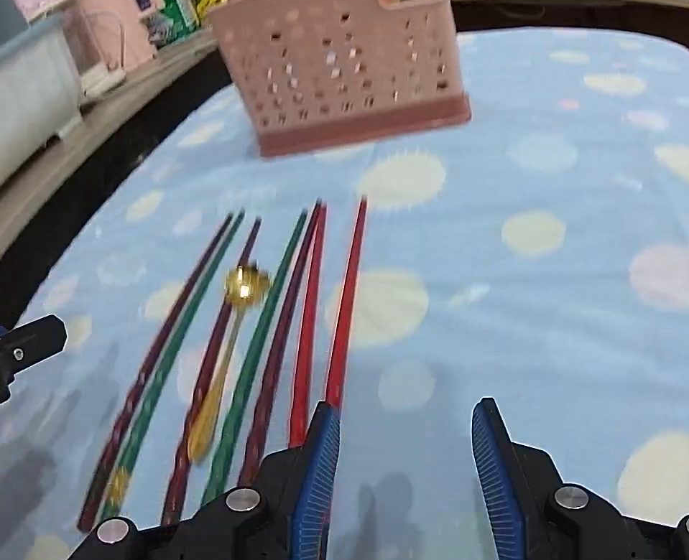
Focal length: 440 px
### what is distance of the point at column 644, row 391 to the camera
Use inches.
5.7 in.

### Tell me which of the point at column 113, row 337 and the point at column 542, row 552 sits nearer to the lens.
The point at column 542, row 552.

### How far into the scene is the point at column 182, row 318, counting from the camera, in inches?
10.4 in.

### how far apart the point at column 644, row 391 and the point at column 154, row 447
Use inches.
9.0 in.

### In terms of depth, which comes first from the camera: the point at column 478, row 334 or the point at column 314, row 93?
The point at column 478, row 334.

